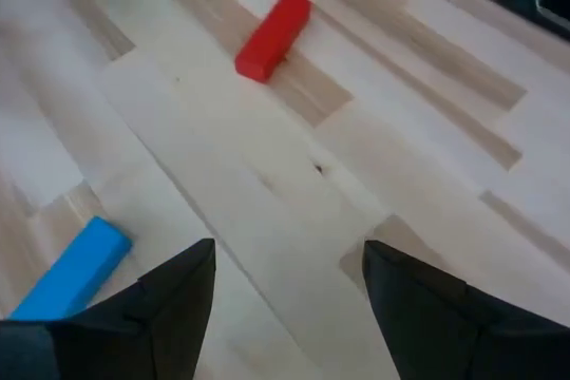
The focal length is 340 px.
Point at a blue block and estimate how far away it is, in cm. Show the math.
Position in the image: (63, 290)
Edge pixels: (52, 265), (92, 297)
Apparent size = √((92 - 52)² + (297 - 265)²) = 51 px
Physical size ≈ 2.8 cm
Distance from the camera = focal length × physical size / apparent size = 340 × 2.8 / 51 = 18.7 cm
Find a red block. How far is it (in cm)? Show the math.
Position in the image: (263, 52)
Edge pixels: (260, 26), (289, 47)
Apparent size = √((289 - 260)² + (47 - 26)²) = 36 px
Physical size ≈ 2.6 cm
Distance from the camera = focal length × physical size / apparent size = 340 × 2.6 / 36 = 24.6 cm
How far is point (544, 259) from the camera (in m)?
0.184
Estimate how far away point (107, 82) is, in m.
0.259
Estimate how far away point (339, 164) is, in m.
0.217
